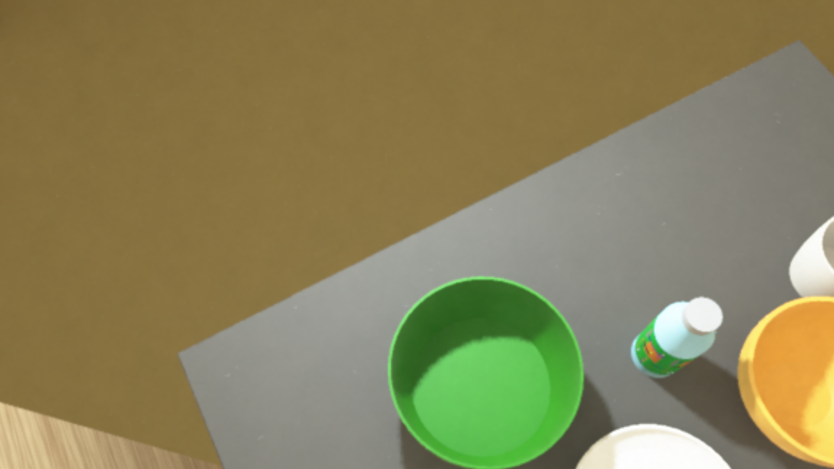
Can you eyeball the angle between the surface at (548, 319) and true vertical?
6 degrees.

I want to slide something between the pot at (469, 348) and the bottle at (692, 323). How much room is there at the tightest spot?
72 mm.

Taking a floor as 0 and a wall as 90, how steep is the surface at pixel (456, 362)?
0 degrees.

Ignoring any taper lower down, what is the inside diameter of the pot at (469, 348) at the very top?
175 mm.

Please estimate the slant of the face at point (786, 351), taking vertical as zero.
51 degrees.

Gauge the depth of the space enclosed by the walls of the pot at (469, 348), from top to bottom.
81 mm.

